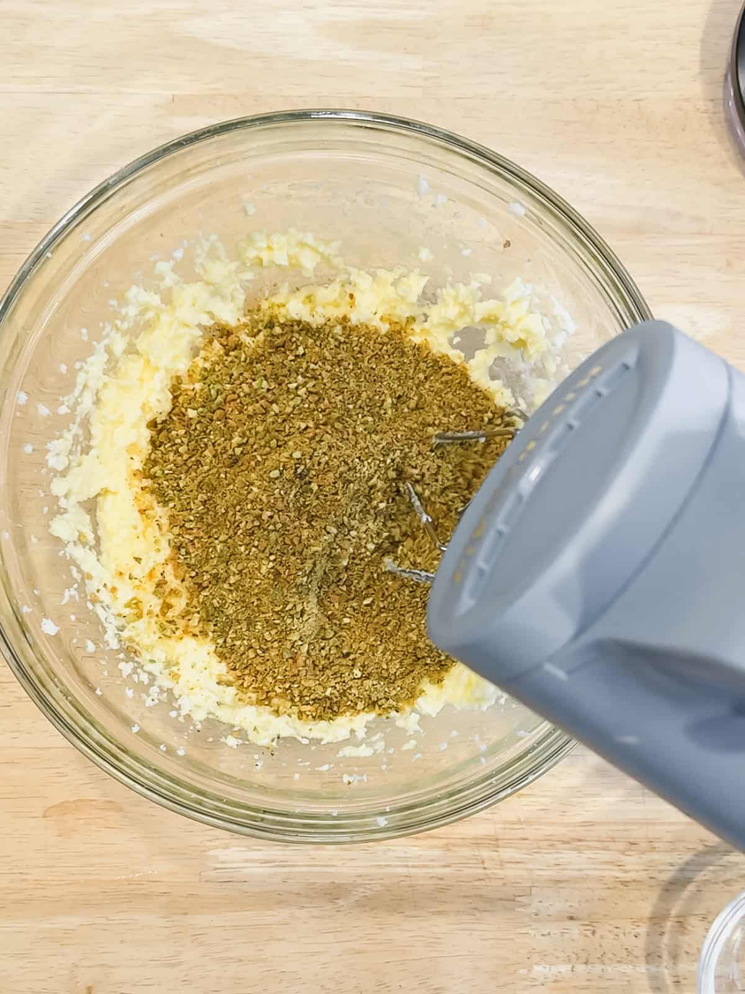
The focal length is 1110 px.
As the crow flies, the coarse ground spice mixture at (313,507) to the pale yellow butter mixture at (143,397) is 2.7 inches.
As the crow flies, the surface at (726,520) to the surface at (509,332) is 5.1 inches.
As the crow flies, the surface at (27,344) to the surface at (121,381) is 1.3 inches.
